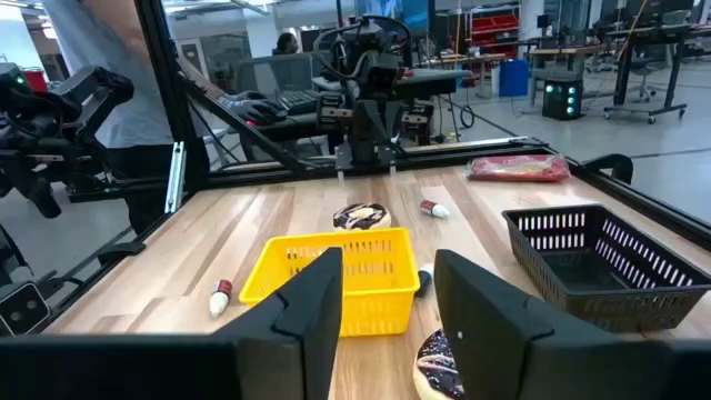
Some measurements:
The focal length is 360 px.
Q: am i left of the chocolate-iced doughnut located at (x=436, y=376)
A: yes
Q: The chocolate-iced donut located at (x=361, y=217) is how far from the camera? Give it in cm.
A: about 49.3 cm
Q: From the jaws, how far left or right is the chocolate-iced donut located at (x=361, y=217)? Give it in cm.
A: left: 0.4 cm
Q: Robot, is the yellow basket located at (x=386, y=316) under 40 cm from your finger tips?
A: yes
Q: Check the wrist cam and decide if the hand goes up or down to aim at the chocolate-iced doughnut located at (x=436, y=376).
A: down
